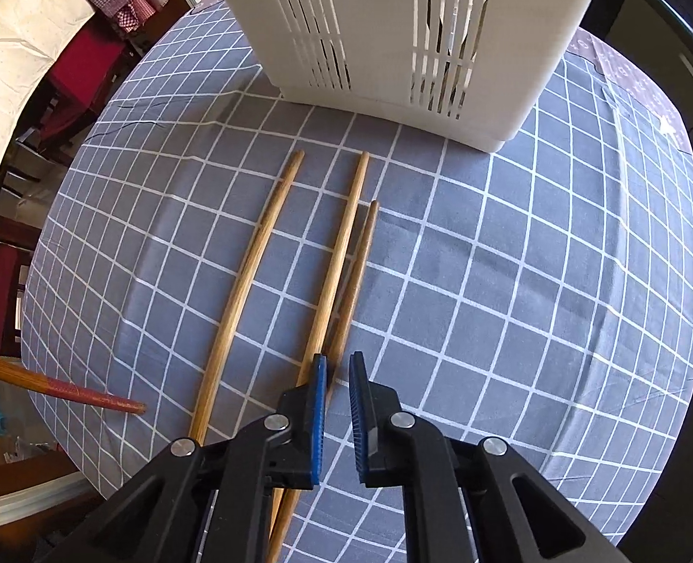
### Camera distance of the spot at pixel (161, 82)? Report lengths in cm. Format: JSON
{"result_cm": 18.5}

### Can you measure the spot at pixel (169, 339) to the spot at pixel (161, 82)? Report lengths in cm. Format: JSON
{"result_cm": 22.5}

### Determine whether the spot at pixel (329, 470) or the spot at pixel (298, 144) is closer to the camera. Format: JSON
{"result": "spot at pixel (329, 470)"}

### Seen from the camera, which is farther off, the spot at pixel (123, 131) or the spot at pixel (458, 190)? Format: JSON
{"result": "spot at pixel (123, 131)"}

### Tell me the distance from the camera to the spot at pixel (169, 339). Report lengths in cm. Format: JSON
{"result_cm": 14.5}

